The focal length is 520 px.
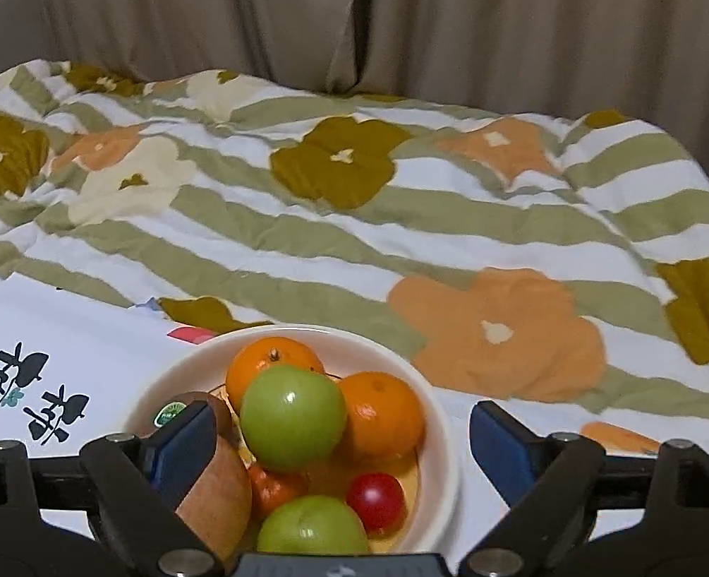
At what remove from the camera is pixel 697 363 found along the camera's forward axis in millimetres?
571

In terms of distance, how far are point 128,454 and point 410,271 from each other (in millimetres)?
645

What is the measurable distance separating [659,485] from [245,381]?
0.843 ft

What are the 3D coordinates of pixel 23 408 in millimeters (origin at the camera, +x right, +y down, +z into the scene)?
(-247, 91, 330)

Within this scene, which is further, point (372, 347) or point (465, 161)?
point (465, 161)

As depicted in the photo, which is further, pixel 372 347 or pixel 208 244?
pixel 208 244

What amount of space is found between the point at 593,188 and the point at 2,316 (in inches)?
37.31

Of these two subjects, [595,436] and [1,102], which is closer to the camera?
[595,436]

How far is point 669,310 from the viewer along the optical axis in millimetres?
641

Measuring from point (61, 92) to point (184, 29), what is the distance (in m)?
0.386

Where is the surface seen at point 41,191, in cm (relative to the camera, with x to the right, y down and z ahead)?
(-63.5, -19.7, 92.2)

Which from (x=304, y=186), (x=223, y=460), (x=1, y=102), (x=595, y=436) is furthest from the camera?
(x=1, y=102)

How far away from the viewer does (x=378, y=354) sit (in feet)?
1.094

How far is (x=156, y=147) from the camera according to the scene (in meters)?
0.994

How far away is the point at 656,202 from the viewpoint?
81.1cm

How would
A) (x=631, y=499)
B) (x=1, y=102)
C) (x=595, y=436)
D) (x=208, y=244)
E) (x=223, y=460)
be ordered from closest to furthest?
1. (x=631, y=499)
2. (x=223, y=460)
3. (x=595, y=436)
4. (x=208, y=244)
5. (x=1, y=102)

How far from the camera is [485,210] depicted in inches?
30.33

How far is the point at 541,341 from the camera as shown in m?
0.609

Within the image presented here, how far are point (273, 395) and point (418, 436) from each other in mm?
89

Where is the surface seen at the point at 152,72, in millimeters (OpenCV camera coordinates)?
(-622, -669, 1445)

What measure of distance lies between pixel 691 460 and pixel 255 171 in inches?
36.40

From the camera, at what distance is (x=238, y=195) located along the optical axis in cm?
88.1

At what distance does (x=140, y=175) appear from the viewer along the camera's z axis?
37.10 inches
